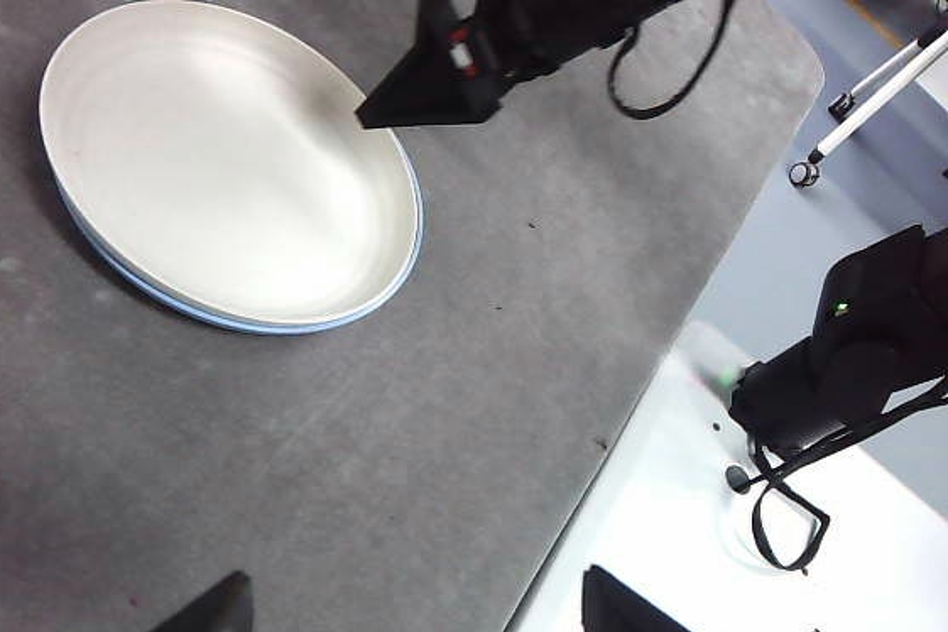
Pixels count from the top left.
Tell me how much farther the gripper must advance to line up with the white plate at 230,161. about 13.8 inches
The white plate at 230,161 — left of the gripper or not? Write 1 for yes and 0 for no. 1
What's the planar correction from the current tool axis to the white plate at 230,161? 4.3 inches to the left and 1.9 inches up
